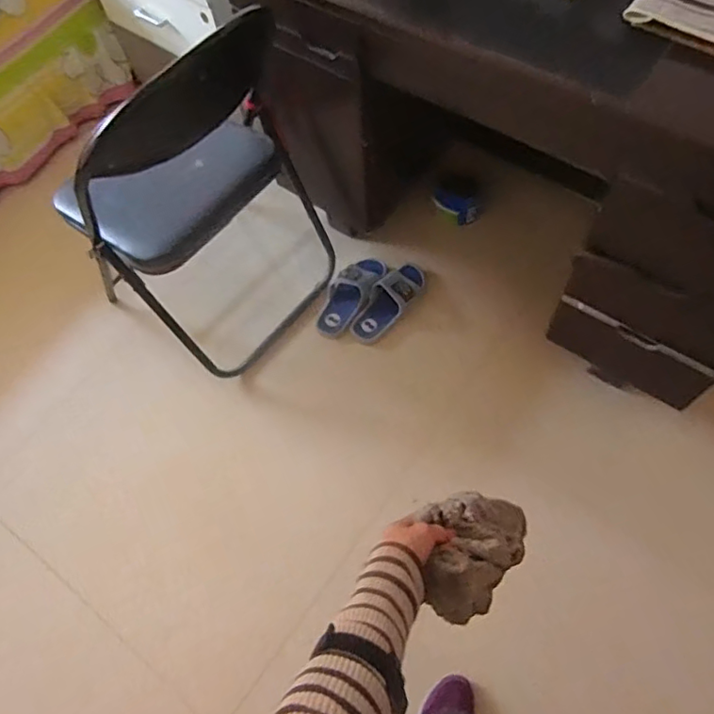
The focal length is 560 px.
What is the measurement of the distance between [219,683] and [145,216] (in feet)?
3.151

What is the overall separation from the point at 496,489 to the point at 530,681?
0.419 meters

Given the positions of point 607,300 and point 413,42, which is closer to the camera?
point 413,42

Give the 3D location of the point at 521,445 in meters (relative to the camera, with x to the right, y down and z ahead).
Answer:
(0.403, 0.216, 1.382)

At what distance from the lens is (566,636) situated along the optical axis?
4.170 ft

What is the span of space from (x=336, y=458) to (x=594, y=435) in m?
0.616

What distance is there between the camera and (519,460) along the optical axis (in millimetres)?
1380

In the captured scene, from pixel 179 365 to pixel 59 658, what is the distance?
0.680m

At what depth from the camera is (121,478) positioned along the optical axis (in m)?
1.345

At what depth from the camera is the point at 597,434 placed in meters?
1.326

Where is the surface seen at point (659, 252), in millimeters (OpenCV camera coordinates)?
(486, -167, 904)

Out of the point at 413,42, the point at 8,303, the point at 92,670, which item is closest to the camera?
the point at 413,42

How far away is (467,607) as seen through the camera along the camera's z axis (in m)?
0.550

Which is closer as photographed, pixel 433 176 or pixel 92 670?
pixel 92 670

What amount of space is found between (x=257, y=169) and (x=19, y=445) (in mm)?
897

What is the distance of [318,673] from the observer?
1.299ft

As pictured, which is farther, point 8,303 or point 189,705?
point 8,303

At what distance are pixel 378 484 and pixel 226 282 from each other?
0.725 meters

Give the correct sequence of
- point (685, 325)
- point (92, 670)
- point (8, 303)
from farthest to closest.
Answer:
point (8, 303) > point (92, 670) > point (685, 325)

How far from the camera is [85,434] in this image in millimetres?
1393

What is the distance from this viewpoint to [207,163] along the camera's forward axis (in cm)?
121.9

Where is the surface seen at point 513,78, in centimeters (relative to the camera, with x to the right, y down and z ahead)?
(22.5, -40.0, 80.9)

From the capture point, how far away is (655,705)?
3.908 ft
